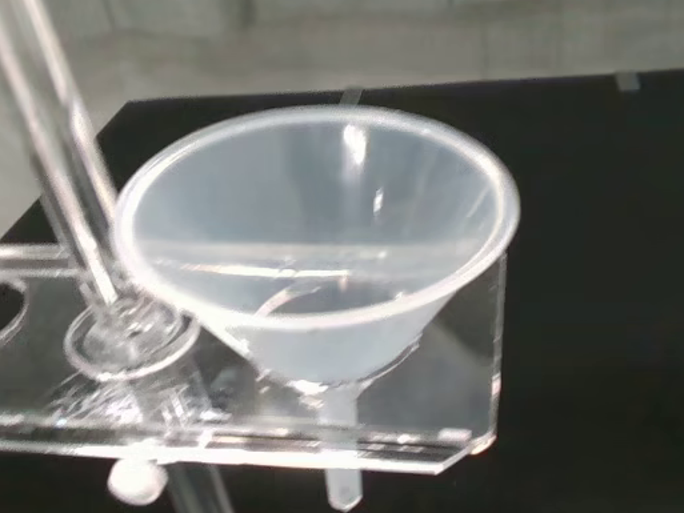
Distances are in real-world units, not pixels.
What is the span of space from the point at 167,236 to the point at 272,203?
32 mm

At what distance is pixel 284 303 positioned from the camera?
0.225 m

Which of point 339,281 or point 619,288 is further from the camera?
point 619,288

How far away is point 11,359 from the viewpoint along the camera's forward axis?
21.8cm

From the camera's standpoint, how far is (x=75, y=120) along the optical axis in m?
0.191

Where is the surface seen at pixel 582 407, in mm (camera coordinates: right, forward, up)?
(126, 422, -79)

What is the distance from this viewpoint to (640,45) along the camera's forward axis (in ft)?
3.318

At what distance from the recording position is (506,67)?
41.74 inches

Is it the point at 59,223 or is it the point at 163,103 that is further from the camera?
the point at 163,103

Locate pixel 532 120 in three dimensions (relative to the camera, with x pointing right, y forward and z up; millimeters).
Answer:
(166, 707, 118)

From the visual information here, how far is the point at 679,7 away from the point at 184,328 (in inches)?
36.59

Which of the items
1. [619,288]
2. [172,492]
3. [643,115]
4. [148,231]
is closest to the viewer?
[148,231]

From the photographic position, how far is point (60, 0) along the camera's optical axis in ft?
3.489

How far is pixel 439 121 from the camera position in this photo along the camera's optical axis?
2.400ft

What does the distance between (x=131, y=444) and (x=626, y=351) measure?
0.334 m

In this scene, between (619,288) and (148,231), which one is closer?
(148,231)

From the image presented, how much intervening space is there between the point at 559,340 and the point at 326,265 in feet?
0.901

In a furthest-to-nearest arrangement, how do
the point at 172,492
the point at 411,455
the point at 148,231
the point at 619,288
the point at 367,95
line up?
1. the point at 367,95
2. the point at 619,288
3. the point at 172,492
4. the point at 148,231
5. the point at 411,455

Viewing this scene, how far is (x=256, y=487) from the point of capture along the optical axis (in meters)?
0.409

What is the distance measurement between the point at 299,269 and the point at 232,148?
40mm

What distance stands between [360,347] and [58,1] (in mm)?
1023

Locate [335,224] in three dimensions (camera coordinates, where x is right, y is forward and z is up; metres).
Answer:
(-0.002, 0.229, 0.009)

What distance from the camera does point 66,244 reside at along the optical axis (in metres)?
0.210
